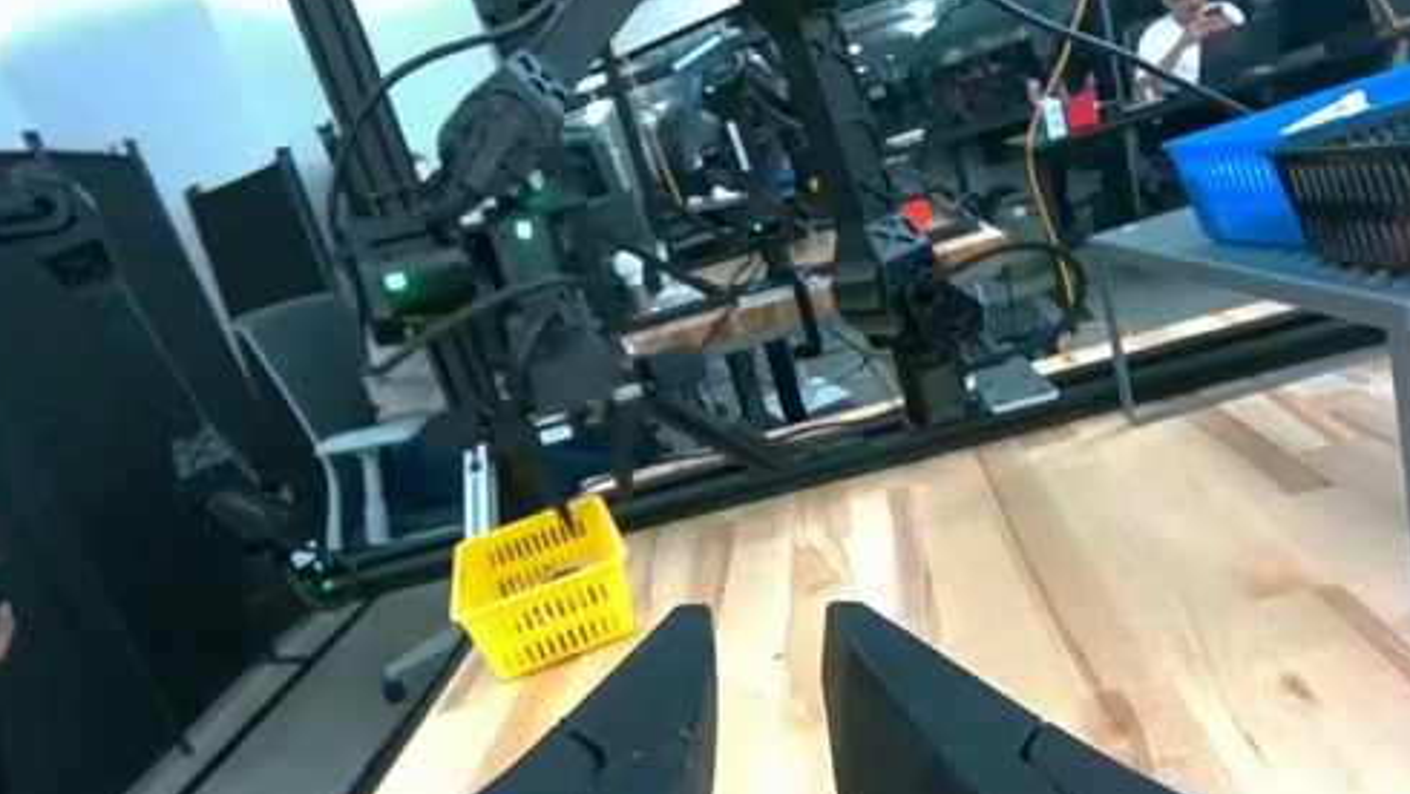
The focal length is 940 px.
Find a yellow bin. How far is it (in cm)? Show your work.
Pixel: (559, 614)
Opposite edges: (459, 621), (624, 559)
Apparent size = sqrt((624 - 459)**2 + (621 - 559)**2) = 176 px
Real size ~ 10.6 cm
Distance from the camera = focal length * real size / apparent size = 940 * 10.6 / 176 = 56.6 cm
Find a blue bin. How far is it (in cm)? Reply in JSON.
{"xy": [1230, 174], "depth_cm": 48.8}
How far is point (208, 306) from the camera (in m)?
3.347
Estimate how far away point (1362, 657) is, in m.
0.374
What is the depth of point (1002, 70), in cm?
382.4
